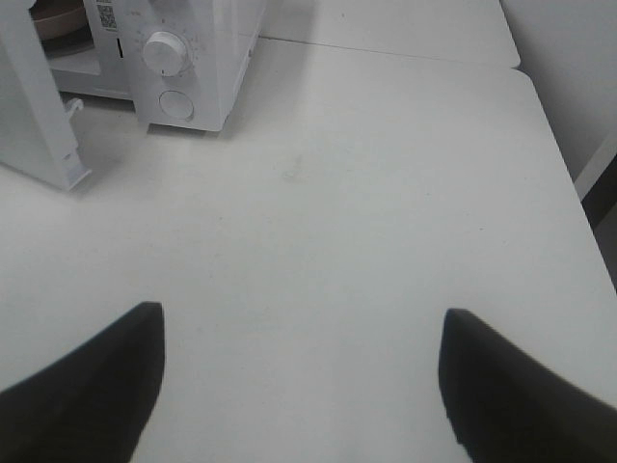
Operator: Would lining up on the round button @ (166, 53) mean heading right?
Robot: No.
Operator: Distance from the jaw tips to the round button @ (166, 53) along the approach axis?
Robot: About 0.363 metres.
